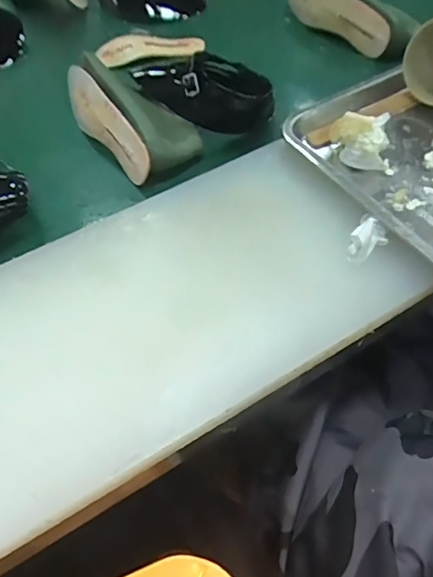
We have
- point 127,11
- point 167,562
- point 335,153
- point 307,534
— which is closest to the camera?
point 167,562

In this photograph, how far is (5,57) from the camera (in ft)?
2.480

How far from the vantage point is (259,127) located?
0.608 m

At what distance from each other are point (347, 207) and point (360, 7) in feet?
1.376

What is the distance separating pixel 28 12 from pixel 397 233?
835mm

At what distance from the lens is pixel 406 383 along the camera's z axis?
1.583 feet

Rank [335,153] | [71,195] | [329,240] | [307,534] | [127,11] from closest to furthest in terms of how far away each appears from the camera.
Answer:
[307,534] → [329,240] → [335,153] → [71,195] → [127,11]

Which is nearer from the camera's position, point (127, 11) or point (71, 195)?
point (71, 195)

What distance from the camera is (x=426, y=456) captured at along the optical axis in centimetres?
35.8

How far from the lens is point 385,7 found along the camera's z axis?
67.4 centimetres

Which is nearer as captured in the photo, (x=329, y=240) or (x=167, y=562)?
(x=167, y=562)

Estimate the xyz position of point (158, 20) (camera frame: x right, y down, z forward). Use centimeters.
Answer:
(-10.8, -49.7, 85.9)

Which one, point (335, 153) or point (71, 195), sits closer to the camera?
point (335, 153)

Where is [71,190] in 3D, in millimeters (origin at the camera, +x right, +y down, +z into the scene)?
(-185, -126, 591)

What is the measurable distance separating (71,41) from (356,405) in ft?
2.635

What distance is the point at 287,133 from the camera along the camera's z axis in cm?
50.7

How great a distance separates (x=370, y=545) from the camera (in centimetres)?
33.1

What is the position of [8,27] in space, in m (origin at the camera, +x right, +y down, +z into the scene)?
(-0.328, -0.412, 0.731)

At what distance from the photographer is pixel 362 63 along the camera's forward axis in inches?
28.37

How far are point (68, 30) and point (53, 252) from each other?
0.605 metres

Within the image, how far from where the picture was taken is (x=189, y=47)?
0.753 m

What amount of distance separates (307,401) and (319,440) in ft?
0.133
